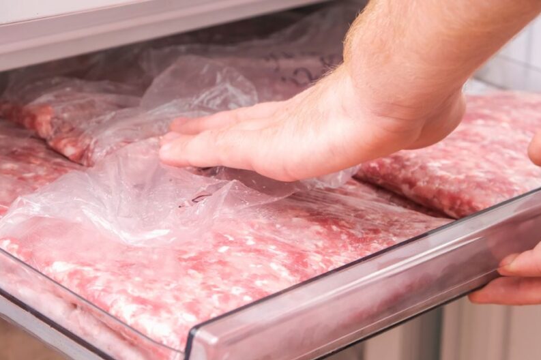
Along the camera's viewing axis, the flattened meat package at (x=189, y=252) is 27.7 inches out.
